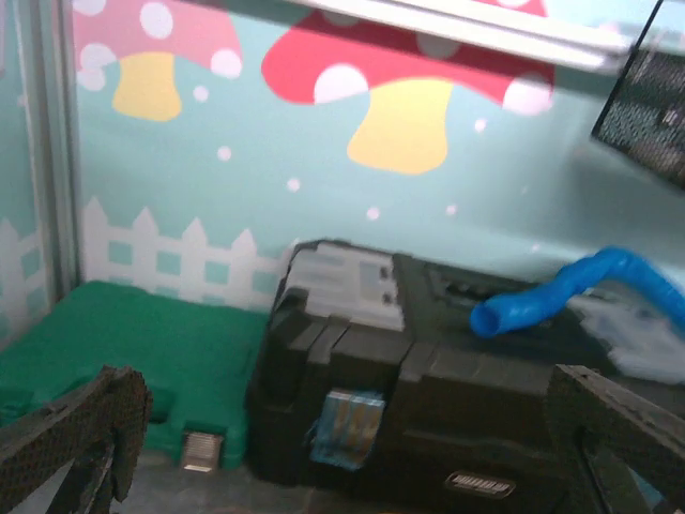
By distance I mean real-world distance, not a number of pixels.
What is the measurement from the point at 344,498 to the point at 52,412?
37.7 cm

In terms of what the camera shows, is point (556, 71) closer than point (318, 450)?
No

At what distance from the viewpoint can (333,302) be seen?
0.358 metres

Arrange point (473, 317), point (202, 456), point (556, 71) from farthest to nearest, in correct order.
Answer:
1. point (556, 71)
2. point (202, 456)
3. point (473, 317)

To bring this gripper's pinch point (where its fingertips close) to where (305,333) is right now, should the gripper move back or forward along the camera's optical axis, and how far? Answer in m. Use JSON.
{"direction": "forward", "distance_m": 0.231}

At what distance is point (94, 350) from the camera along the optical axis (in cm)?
42.0

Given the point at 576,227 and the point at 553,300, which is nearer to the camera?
the point at 553,300

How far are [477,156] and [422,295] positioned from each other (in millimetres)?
175

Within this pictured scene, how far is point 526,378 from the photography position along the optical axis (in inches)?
13.23

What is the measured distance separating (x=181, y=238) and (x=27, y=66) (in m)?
0.217

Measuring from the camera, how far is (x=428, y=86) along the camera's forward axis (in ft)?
1.407

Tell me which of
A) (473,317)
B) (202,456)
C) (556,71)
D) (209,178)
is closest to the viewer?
(473,317)

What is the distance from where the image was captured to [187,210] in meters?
0.491

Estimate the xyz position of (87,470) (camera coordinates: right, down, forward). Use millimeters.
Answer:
(-53, 42, 83)

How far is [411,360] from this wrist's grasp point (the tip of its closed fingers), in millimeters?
244

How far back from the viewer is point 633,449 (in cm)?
6.6

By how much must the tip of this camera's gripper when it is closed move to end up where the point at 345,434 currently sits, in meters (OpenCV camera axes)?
(-0.004, 0.110, 0.251)

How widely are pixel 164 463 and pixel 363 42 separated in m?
0.449

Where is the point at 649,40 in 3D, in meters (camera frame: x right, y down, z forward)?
(0.256, -0.189, 0.352)

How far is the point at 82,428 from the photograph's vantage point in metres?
0.074

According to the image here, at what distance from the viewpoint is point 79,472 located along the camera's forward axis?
0.269ft

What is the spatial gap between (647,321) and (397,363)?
295mm

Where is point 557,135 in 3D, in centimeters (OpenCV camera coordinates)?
(22.4, -13.6, 44.7)

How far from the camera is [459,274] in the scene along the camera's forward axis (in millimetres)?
453

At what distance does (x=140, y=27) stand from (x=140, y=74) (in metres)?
0.044

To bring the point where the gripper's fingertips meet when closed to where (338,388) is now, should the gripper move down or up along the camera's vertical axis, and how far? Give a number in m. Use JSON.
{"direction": "down", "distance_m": 0.068}
